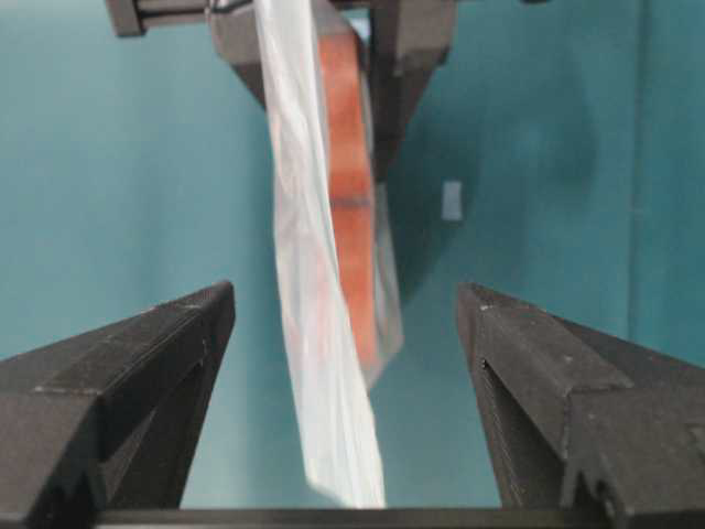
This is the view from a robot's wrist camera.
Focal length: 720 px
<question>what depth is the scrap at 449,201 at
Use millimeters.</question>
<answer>346mm</answer>
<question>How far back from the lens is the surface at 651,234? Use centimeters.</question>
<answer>34.3cm</answer>
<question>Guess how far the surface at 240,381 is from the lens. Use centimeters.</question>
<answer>35.7cm</answer>
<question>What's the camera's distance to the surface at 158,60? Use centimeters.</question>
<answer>34.8cm</answer>
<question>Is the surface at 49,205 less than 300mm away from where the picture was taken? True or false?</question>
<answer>False</answer>
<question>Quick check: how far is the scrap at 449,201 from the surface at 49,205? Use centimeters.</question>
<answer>19.8cm</answer>
